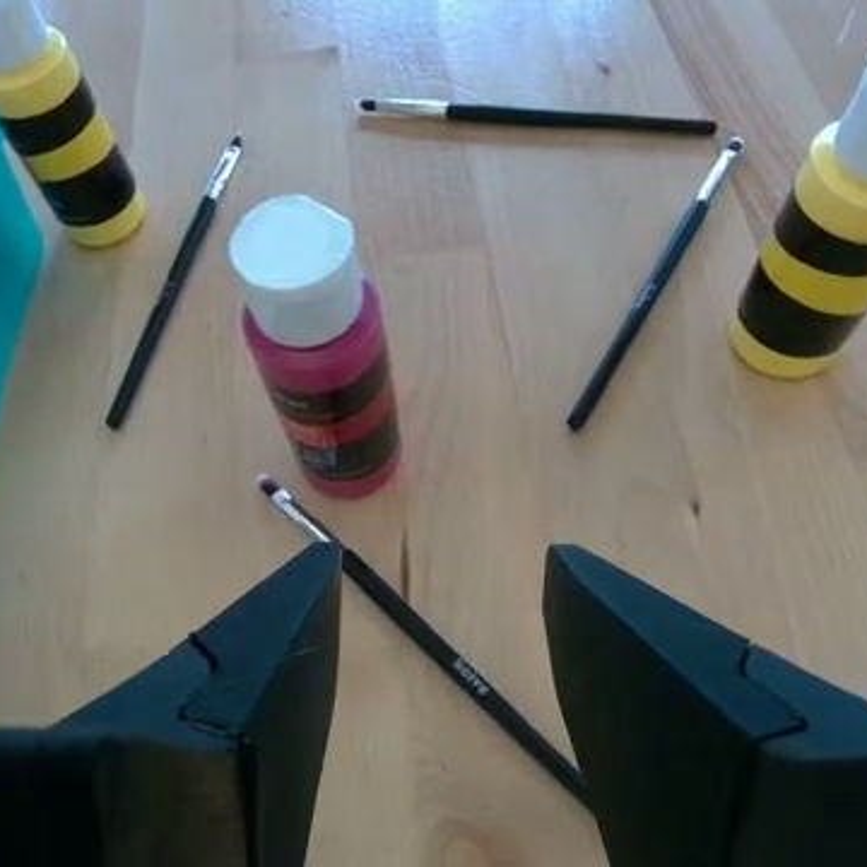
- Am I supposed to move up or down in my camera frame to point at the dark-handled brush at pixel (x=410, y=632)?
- down
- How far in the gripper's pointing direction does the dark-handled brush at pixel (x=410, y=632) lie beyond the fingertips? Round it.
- 9 centimeters
